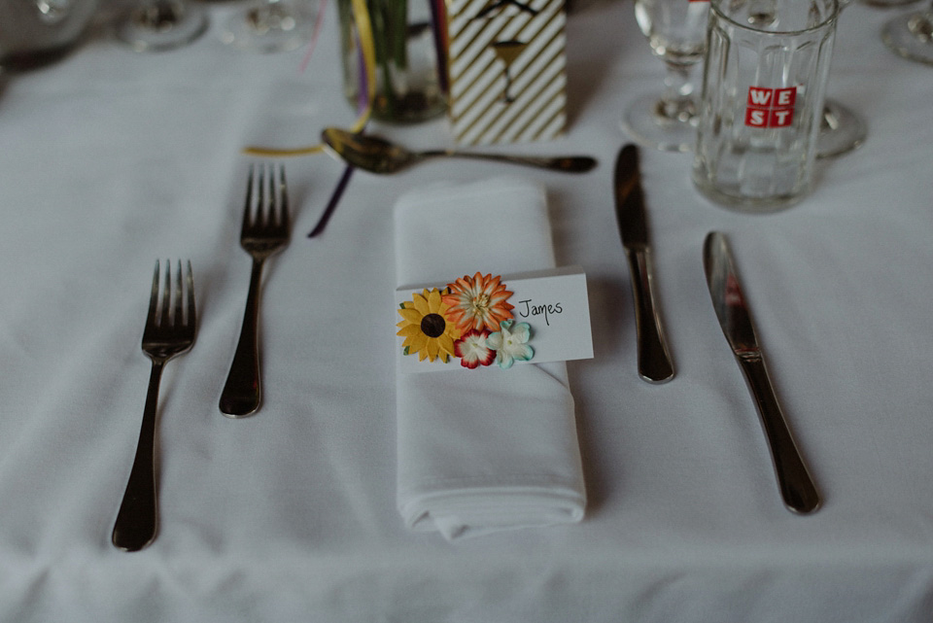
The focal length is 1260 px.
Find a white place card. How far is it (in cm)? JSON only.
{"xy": [481, 346], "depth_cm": 69.4}
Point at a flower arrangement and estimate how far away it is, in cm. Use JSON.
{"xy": [465, 325], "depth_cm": 69.5}
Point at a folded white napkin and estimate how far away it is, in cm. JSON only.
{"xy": [482, 408], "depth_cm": 67.9}
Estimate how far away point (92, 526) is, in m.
0.663
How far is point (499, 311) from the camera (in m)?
0.697
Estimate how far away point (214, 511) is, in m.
0.668
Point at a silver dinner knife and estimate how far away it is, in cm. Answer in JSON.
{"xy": [757, 373], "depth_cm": 71.3}
